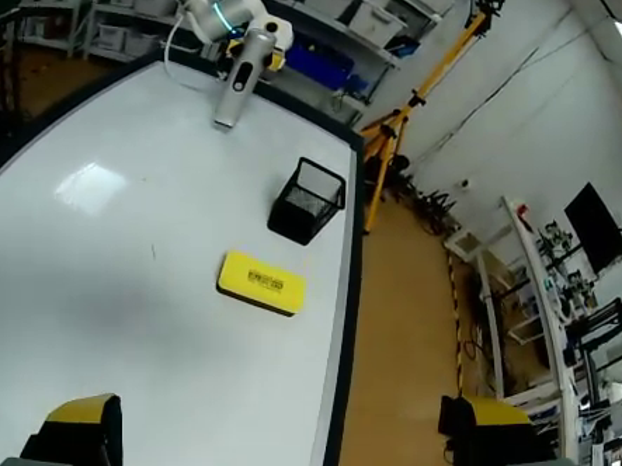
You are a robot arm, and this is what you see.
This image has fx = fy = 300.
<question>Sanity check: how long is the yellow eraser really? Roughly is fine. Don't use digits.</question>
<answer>One hundred eight millimetres</answer>
